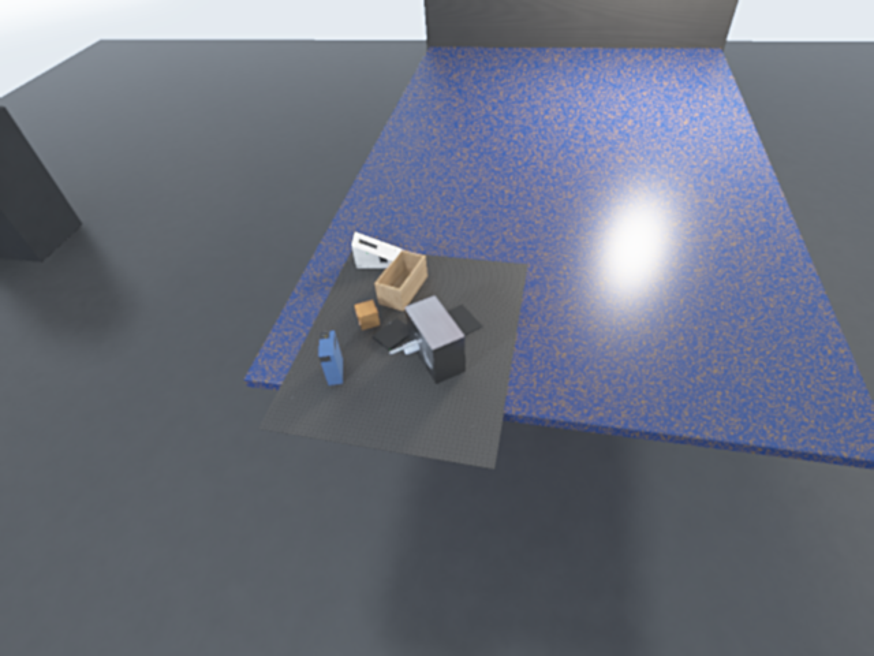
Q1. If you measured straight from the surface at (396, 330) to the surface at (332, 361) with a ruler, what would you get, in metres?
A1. 0.18

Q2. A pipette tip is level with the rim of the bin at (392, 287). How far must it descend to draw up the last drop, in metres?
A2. 0.06

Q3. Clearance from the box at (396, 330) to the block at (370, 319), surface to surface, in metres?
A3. 0.02

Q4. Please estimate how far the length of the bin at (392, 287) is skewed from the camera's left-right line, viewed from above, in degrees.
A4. 65

